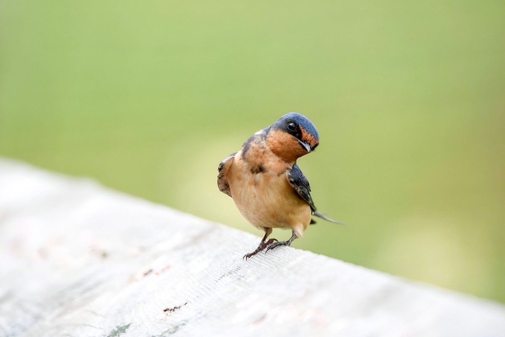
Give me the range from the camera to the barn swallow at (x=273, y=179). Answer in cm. Somewhere near 56.6 cm.
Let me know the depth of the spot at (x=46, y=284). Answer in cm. About 58.7 cm from the camera.
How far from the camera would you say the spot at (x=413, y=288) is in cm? The spot at (x=413, y=288) sits about 38.7 cm away.
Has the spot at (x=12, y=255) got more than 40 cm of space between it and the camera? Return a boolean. True
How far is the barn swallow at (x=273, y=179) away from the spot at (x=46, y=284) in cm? My estimate is 18.0 cm.
